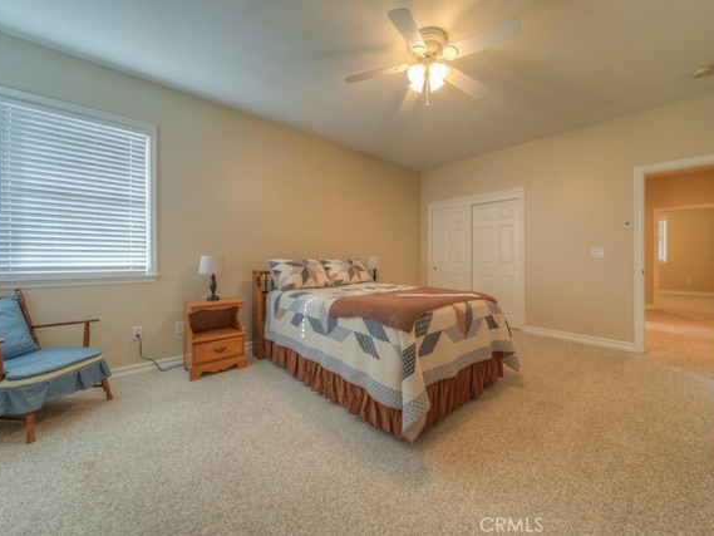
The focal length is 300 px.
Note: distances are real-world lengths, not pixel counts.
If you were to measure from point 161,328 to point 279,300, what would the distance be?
1.14m

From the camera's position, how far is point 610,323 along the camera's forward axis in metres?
3.45

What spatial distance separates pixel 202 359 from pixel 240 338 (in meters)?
0.36

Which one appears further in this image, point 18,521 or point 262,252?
point 262,252

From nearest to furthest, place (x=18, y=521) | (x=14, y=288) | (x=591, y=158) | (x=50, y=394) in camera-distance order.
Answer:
(x=18, y=521)
(x=50, y=394)
(x=14, y=288)
(x=591, y=158)

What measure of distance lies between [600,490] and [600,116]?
3727 millimetres

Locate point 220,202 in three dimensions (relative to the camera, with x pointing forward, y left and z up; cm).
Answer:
(325, 146, 70)

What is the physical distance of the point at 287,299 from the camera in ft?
9.46

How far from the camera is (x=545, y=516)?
124cm

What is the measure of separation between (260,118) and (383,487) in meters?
3.69

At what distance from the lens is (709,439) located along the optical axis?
1691 millimetres

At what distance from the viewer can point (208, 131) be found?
125 inches

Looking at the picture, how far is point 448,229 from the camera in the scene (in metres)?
5.11

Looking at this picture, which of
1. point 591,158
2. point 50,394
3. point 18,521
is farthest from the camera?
point 591,158

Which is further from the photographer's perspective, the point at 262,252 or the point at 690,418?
the point at 262,252

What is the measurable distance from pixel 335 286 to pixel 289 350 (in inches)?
37.4

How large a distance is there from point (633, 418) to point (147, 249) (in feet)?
13.4

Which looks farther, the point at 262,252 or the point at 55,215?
the point at 262,252

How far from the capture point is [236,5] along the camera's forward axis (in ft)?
6.42

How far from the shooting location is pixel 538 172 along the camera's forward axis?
401 cm

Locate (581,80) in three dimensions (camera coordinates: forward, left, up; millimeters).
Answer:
(2660, -2030, 1686)

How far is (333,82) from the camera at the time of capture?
275 cm

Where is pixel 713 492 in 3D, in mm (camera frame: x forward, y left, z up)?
(1326, -1620, -1020)
